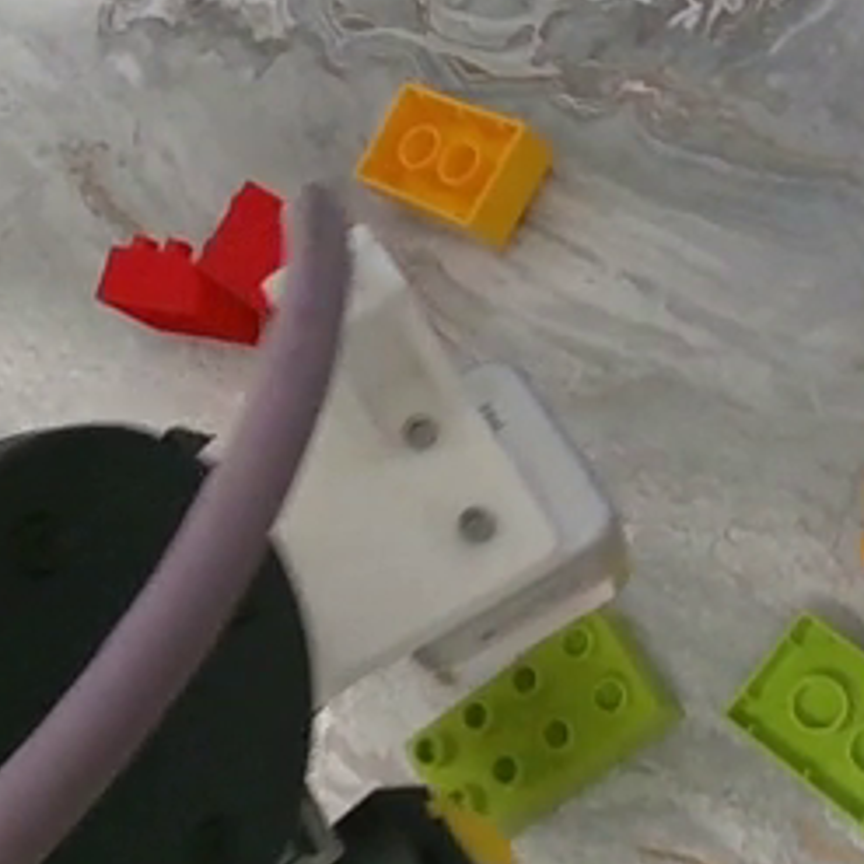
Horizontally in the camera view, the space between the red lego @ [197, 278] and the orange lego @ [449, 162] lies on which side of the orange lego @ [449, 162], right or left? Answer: left
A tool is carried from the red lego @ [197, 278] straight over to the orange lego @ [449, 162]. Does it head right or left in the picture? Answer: right
